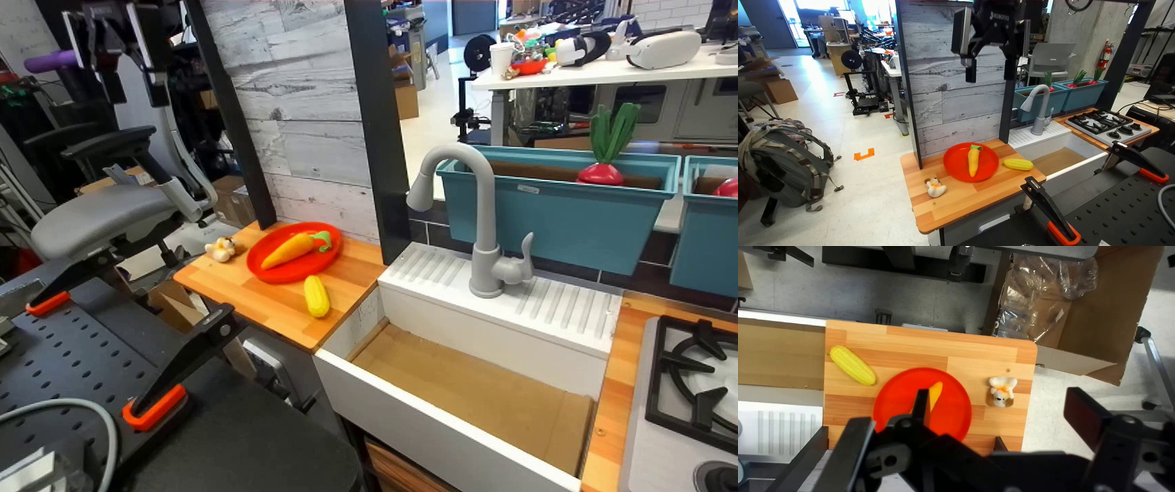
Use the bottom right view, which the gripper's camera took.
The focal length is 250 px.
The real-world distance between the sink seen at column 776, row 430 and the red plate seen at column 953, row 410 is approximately 33 centimeters.
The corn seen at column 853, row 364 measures 3 centimeters across.
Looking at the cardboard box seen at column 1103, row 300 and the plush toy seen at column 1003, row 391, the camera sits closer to the plush toy.
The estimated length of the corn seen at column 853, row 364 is 9 centimeters.
